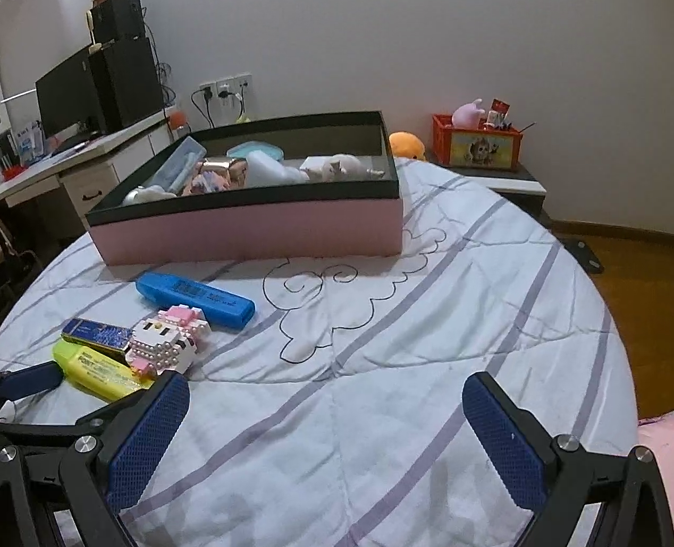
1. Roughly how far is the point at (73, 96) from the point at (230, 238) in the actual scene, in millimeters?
Somewhere around 1621 mm.
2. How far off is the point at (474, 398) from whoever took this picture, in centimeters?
Its depth is about 10.4 cm.
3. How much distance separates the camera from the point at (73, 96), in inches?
Depth: 39.4 in.
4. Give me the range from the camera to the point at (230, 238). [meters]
The point at (230, 238) sits about 0.240 m away.
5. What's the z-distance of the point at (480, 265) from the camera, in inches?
Estimated at 8.6 in.
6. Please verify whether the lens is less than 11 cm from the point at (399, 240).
no
